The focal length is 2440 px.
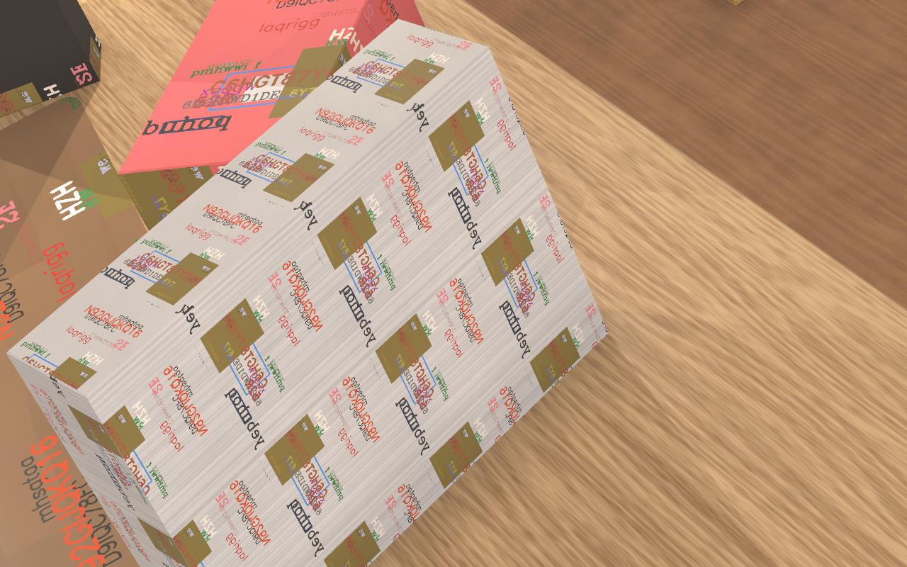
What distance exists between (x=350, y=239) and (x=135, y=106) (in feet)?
1.460

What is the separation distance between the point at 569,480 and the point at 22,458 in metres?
0.296

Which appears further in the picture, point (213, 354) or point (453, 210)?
point (453, 210)

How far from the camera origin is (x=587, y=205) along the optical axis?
117.6 centimetres

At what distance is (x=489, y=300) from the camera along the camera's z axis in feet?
3.420

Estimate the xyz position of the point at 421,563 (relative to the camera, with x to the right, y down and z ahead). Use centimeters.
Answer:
(-1.4, 11.8, 103.0)

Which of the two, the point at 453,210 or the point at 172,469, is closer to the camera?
the point at 172,469

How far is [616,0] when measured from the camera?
2936mm

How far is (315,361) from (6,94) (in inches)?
20.03

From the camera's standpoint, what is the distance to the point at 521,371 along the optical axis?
3.502 feet

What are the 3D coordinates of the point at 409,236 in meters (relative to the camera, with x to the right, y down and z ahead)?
(-0.018, -0.019, 1.001)

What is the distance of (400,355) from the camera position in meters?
1.017

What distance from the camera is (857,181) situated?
252.2 centimetres

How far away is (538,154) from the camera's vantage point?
122.2 cm

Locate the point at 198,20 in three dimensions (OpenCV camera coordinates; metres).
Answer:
(-0.151, -0.156, 1.444)

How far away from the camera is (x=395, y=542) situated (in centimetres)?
104.5

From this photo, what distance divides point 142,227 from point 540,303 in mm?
312

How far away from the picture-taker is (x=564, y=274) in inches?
42.07

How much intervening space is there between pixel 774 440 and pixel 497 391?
126mm

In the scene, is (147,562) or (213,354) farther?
(147,562)

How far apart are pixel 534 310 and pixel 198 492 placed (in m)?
0.183
